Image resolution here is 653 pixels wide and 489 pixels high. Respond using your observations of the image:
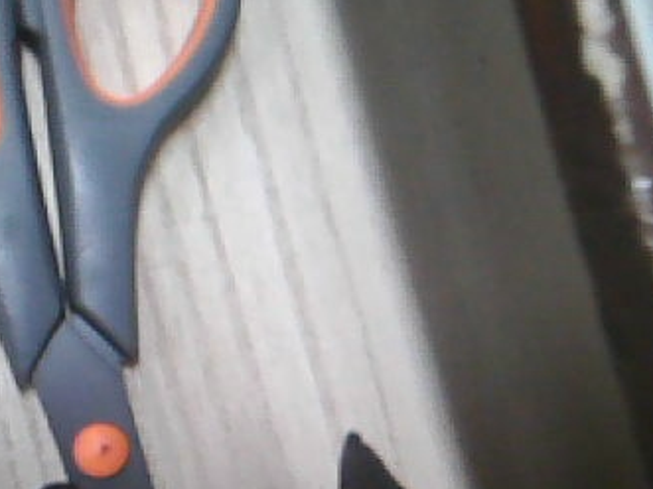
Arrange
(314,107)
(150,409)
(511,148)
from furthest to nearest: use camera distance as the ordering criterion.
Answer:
(314,107)
(150,409)
(511,148)

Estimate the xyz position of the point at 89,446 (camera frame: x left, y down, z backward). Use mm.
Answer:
(39, 33, -156)

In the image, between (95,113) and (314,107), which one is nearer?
(95,113)

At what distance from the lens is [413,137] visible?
0.584 ft

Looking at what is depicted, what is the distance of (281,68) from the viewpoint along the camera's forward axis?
194 millimetres

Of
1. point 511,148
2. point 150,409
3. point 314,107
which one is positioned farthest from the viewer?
point 314,107

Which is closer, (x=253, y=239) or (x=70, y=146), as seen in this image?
(x=70, y=146)

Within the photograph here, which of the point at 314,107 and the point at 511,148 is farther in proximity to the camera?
the point at 314,107

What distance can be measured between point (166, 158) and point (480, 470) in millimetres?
81

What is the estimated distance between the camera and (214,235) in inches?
7.24

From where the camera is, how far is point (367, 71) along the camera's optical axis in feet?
0.612

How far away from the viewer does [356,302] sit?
19.3 cm

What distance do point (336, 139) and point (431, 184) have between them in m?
0.027

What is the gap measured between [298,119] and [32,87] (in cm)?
5.3

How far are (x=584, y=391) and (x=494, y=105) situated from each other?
4.5cm

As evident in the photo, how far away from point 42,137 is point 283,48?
0.053 meters

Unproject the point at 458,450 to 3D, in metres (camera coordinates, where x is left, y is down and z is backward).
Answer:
(-0.024, 0.038, -0.183)

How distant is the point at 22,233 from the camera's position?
15.9 centimetres

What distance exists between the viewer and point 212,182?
18.5cm

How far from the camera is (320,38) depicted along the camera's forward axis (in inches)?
7.66

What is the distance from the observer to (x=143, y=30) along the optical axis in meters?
0.181

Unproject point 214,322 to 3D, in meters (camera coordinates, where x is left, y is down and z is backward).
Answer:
(0.021, 0.015, -0.182)
